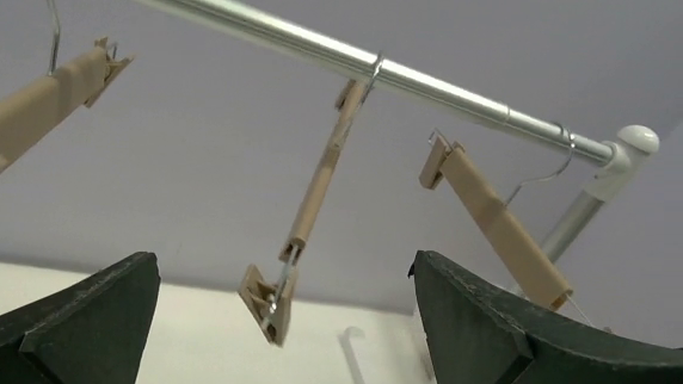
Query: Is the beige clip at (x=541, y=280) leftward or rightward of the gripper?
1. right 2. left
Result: 1
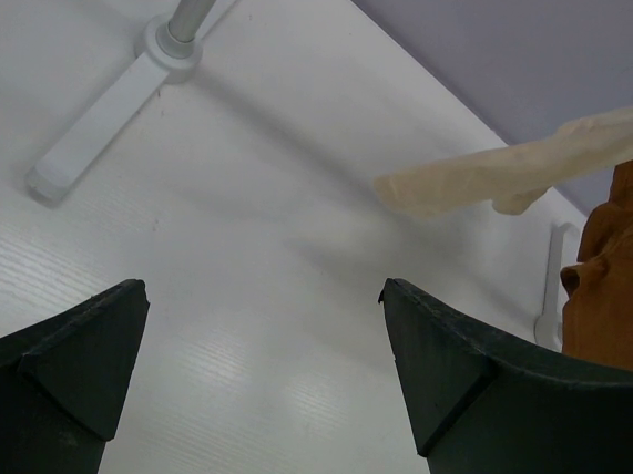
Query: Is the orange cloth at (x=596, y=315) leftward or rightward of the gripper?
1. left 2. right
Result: 2
